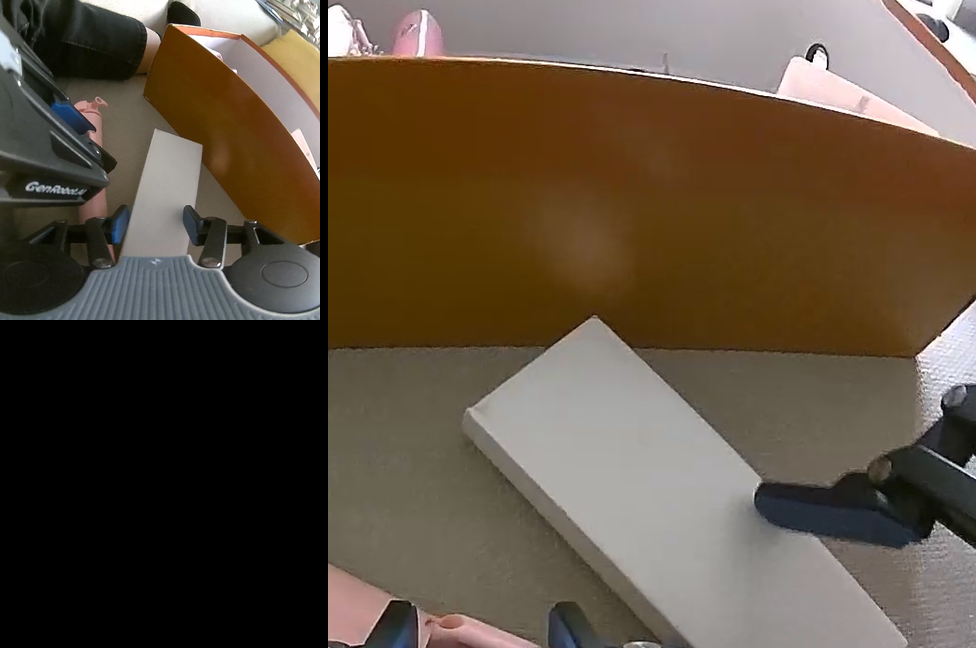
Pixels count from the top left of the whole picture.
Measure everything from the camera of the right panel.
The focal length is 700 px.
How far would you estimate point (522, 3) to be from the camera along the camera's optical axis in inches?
14.47

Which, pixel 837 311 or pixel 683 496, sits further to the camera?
pixel 837 311

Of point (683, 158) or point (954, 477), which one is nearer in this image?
point (954, 477)

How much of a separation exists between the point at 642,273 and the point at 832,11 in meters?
0.24

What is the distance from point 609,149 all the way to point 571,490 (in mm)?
100

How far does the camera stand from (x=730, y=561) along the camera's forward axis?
0.21 metres

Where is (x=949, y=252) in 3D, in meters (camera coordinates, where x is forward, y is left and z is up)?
(0.269, -0.121, 0.033)

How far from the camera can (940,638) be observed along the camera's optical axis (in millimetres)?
232

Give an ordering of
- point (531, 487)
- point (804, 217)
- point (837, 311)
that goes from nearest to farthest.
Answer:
point (531, 487), point (804, 217), point (837, 311)

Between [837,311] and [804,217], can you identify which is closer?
[804,217]

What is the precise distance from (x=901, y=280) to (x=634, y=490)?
0.14 meters

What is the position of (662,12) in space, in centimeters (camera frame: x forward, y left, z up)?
(39.3, -1.5, 18.5)

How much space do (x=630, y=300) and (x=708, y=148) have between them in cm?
6.9

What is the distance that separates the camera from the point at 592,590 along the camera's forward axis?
0.674 feet

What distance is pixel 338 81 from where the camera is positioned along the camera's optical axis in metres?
0.16

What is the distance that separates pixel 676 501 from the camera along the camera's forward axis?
0.21 meters

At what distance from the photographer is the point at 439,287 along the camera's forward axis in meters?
0.23

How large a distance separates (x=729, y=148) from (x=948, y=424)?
99 mm

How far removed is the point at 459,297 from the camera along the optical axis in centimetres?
23.0

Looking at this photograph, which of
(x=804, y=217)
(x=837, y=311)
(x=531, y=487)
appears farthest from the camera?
(x=837, y=311)

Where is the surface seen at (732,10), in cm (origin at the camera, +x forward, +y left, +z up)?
(39.8, -5.7, 18.9)

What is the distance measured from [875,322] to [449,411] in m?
0.18

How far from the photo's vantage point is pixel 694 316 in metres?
0.27
